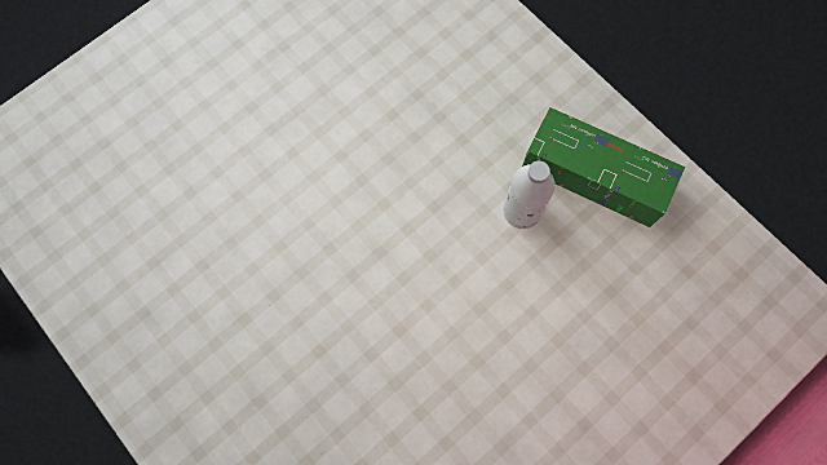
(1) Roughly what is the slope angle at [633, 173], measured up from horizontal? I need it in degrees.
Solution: 0
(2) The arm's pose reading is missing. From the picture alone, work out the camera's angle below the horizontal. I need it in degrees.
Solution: 74
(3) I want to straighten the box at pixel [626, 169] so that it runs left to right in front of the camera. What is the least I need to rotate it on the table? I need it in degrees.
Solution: 27
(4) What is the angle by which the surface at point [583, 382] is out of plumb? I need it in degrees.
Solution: 90
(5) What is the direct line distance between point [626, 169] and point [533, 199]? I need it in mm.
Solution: 185
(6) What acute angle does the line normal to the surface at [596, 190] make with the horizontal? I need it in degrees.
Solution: 1
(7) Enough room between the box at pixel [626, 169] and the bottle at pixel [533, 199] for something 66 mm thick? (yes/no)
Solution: no
